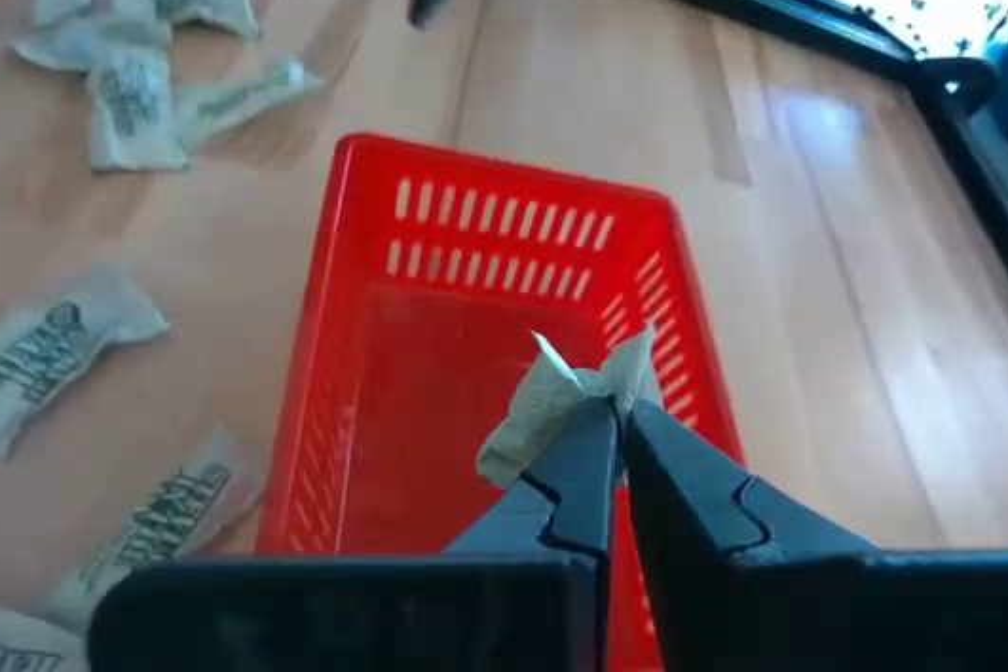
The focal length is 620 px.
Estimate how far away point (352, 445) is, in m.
0.183
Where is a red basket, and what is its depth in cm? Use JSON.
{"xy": [483, 251], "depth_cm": 21.7}
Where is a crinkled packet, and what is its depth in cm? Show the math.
Pixel: (35, 352)
Edge pixels: (10, 312), (67, 386)
Size in pixels = √((67 - 10)² + (386 - 312)²) = 93 px
Actual size ≈ 2.6 cm
Distance = focal length · actual size / size in pixels = 620 · 2.6 / 93 = 17.3 cm
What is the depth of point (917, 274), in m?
0.347
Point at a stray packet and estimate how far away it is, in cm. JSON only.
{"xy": [207, 492], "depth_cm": 15.7}
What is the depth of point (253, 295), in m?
0.204
